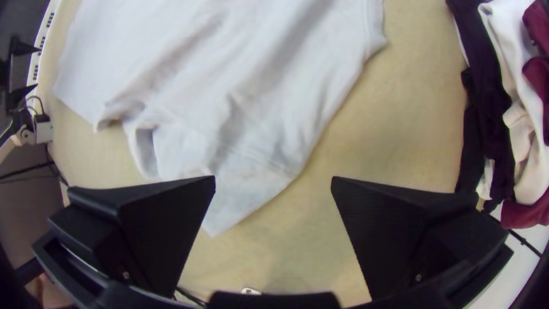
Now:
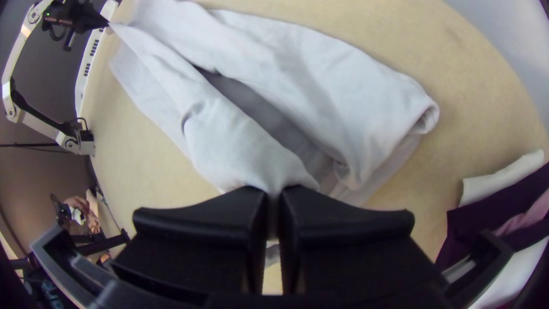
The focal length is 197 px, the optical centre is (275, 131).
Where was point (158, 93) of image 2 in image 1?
out of view
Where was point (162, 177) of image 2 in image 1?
[147, 67]
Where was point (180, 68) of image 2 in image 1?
out of view
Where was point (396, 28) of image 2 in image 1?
out of view
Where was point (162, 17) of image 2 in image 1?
out of view
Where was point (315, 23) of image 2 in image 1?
out of view
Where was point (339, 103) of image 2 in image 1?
out of view
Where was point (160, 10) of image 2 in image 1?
out of view
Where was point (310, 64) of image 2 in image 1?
out of view
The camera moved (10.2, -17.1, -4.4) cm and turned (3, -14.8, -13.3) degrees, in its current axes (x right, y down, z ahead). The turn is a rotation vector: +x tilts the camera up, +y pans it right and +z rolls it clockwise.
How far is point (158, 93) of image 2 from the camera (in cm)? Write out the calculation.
Same point in image 1: out of view, so can't triangulate
Depth ≈ 26.3 cm
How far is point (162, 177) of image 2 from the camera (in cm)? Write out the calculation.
Same point in image 1: (147, 67)
Lens distortion: too large to triangulate
Depth ≈ 27.6 cm
